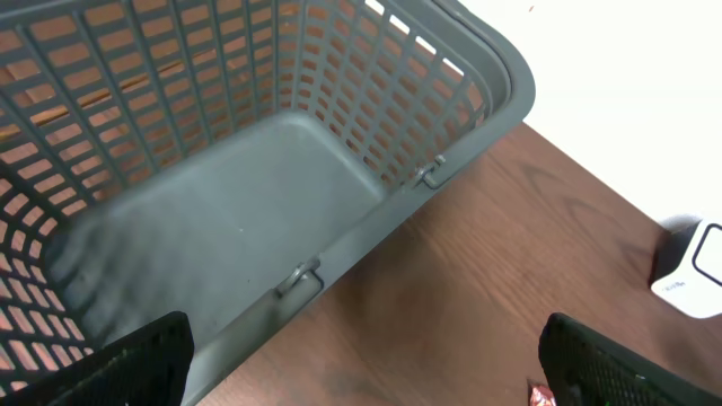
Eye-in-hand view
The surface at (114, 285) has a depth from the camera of 37.9 cm.
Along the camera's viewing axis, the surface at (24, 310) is 28.4 cm out.
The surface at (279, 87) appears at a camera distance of 48.5 cm.
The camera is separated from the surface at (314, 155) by 50.7 cm.
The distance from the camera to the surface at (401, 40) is 36.0 cm.
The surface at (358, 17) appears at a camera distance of 37.8 cm.
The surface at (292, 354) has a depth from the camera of 40.6 cm.
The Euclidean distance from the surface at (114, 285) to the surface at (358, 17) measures 37.7 cm.
